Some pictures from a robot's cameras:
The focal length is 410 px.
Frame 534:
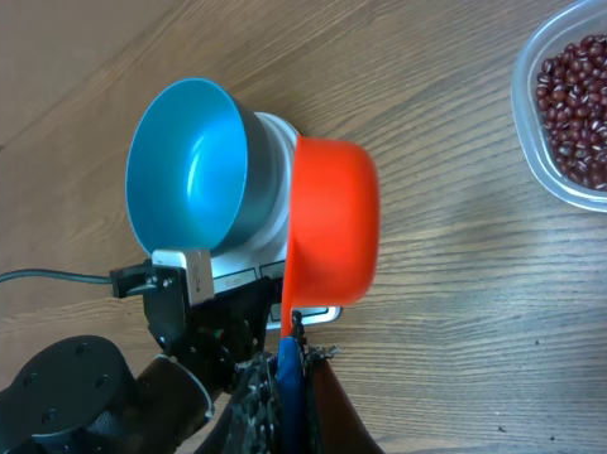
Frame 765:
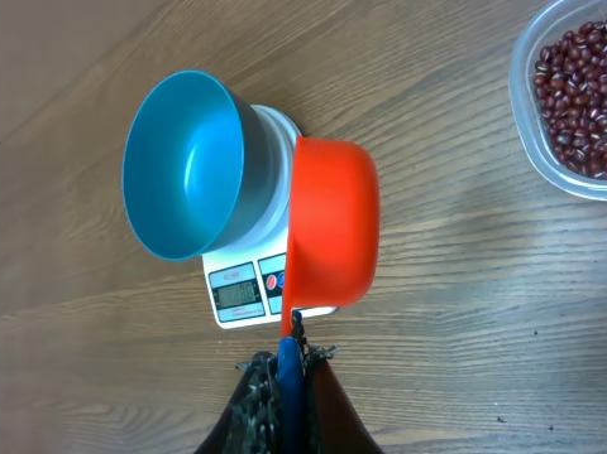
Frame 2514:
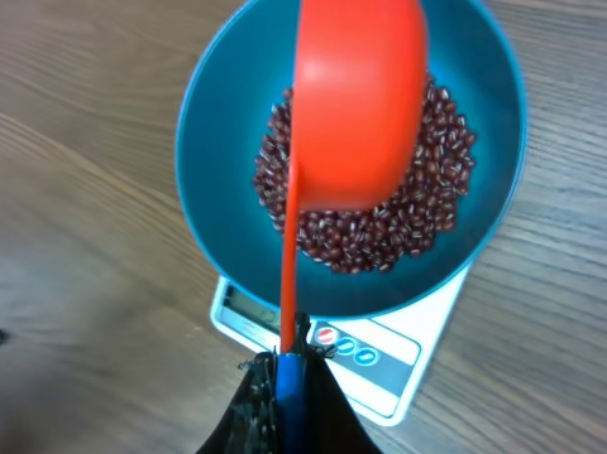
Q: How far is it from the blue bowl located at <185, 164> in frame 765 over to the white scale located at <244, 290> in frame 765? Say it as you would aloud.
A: fifteen centimetres
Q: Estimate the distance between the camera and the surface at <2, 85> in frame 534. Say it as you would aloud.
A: sixty-eight centimetres
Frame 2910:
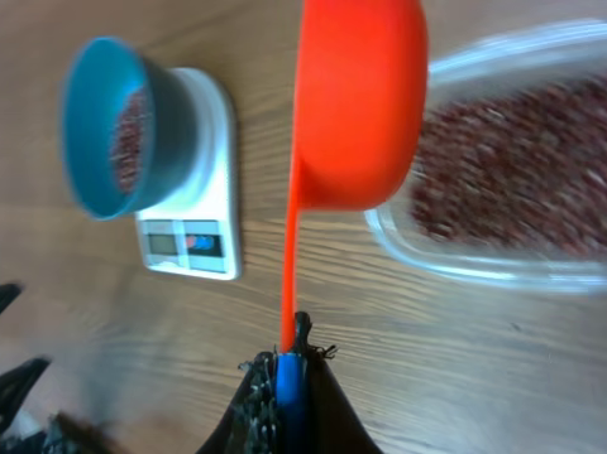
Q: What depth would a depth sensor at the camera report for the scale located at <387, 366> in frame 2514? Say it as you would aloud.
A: twenty-five centimetres
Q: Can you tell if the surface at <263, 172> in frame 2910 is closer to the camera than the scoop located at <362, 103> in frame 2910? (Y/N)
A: N
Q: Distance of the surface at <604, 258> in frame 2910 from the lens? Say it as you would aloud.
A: twenty centimetres
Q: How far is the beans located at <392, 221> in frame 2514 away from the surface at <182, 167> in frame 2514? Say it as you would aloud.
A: twelve centimetres
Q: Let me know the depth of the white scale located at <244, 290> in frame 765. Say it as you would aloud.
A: forty-two centimetres
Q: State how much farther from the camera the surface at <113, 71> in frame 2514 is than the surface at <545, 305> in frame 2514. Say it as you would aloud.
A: fourteen centimetres
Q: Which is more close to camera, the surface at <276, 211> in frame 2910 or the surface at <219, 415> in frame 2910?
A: the surface at <276, 211> in frame 2910
